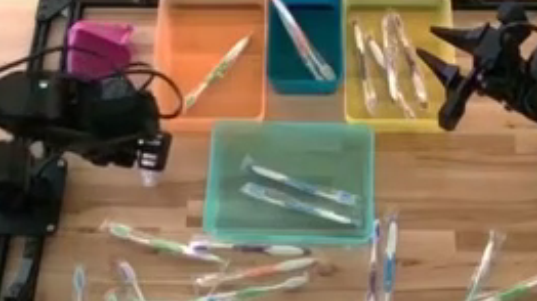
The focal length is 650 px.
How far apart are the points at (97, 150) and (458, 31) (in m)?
0.499
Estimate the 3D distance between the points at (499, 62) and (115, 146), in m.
0.511
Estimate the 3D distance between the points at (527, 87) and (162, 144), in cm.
48.0
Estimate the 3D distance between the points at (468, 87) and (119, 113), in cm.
43.9
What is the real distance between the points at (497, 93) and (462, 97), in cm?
4.8
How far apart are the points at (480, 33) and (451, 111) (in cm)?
11.4
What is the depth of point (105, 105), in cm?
77.9
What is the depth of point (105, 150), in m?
0.869
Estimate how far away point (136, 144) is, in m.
0.896
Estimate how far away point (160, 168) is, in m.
0.886
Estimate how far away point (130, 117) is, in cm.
78.1
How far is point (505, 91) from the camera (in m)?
0.815
